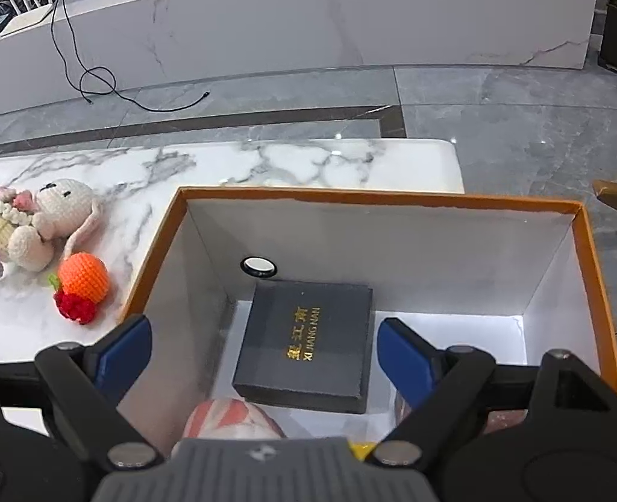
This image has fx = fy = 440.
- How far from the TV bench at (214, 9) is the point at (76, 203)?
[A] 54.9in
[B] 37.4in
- [B]
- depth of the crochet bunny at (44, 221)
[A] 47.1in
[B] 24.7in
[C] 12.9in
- [C]
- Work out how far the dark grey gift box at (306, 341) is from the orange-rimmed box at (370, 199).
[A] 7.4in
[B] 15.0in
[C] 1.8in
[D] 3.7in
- [D]
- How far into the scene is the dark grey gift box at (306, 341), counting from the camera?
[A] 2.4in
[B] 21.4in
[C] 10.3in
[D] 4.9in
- [C]
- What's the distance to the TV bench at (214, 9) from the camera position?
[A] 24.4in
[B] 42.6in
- [B]
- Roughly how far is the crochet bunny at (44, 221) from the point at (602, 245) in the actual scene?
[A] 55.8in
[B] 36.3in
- [B]
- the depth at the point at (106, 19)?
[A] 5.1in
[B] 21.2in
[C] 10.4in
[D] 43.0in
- [D]
